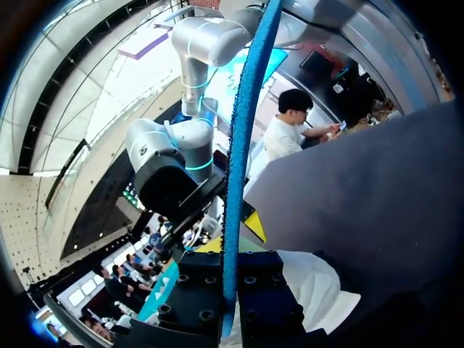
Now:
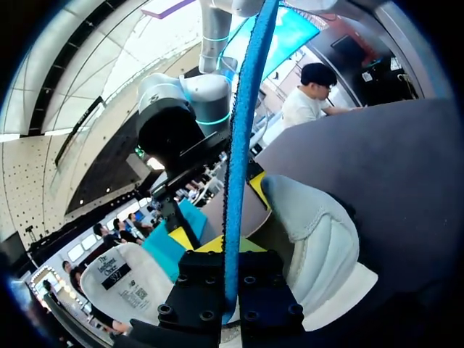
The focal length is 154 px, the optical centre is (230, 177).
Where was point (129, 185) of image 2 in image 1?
[122, 229]
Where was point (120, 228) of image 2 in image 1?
[120, 273]
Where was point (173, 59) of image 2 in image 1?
[151, 98]
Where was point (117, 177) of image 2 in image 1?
[109, 222]
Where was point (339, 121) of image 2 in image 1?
[320, 153]
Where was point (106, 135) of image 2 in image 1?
[94, 179]
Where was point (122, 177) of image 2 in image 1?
[113, 221]
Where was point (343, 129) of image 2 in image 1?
[323, 162]
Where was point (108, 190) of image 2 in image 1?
[101, 234]
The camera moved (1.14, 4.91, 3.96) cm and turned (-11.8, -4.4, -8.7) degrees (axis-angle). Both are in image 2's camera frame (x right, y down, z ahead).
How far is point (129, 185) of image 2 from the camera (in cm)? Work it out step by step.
In image 1: (122, 229)
Lens distortion: too large to triangulate
Depth by eye ~ 631.0 cm
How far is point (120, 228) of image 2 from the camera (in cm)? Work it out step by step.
In image 1: (120, 273)
Lens distortion: too large to triangulate
Depth by eye ~ 209.2 cm
